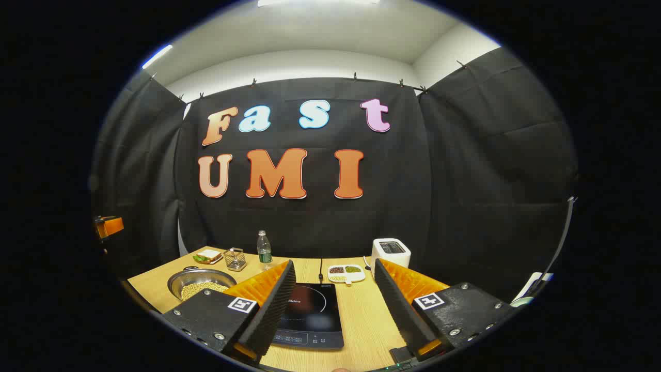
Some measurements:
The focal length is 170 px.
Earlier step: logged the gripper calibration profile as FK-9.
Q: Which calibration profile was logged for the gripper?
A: FK-9
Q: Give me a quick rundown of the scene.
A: A two-finger gripper with orange and black fingers is over a light wood table with a black cooktop, a metal bowl-like pan, a bottle, a divided white dish and a white appliance. Black cloth hangs behind it, with large colorful letters spelling Fast UMI.
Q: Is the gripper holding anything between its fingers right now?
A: No, it's empty.
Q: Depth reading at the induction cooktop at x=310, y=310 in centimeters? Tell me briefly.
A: Maybe 35.4 centimetres.
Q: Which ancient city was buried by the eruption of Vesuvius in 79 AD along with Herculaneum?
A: Pompeii was buried along with Herculaneum.
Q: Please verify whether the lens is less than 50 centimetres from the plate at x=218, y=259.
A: no
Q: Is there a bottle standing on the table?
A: Yes, a clear bottle is standing toward the back of the table.
